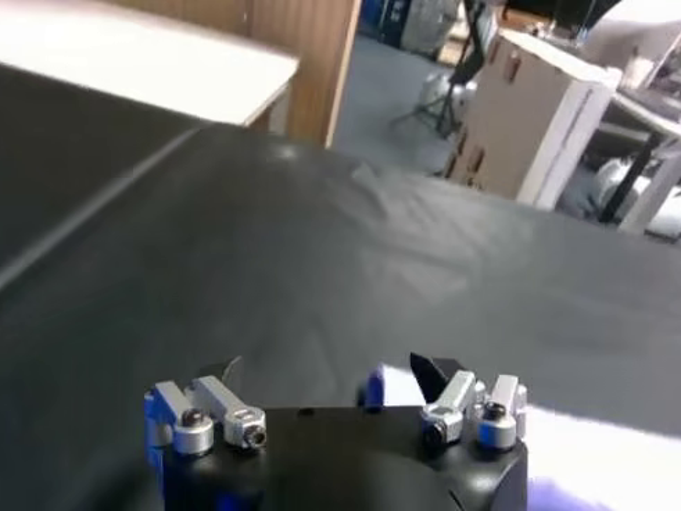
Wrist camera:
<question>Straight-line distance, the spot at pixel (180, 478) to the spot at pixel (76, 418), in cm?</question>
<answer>14.8 centimeters</answer>
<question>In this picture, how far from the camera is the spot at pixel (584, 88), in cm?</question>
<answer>111.6 centimeters</answer>
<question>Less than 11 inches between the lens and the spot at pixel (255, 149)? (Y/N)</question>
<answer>N</answer>
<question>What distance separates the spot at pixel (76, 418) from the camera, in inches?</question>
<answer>9.8 inches</answer>
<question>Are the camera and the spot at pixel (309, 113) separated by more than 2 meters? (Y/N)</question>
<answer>N</answer>
